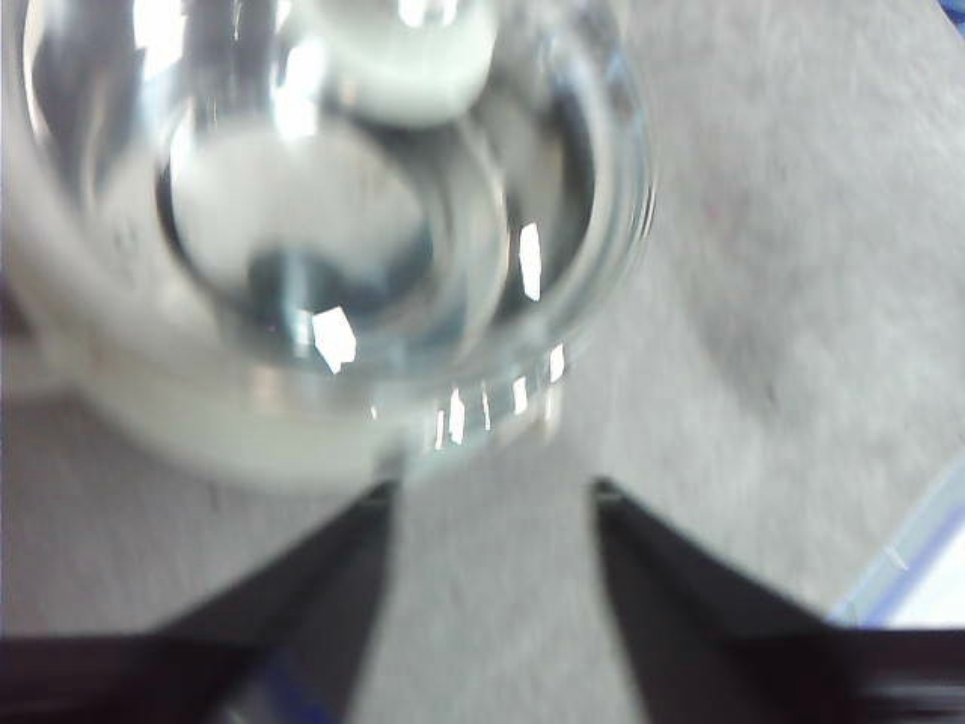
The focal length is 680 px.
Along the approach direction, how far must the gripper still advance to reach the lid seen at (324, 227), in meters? 0.230
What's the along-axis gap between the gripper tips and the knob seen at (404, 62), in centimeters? 12.0
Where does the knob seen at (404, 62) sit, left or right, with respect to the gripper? left
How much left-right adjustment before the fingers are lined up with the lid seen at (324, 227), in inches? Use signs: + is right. -3.3
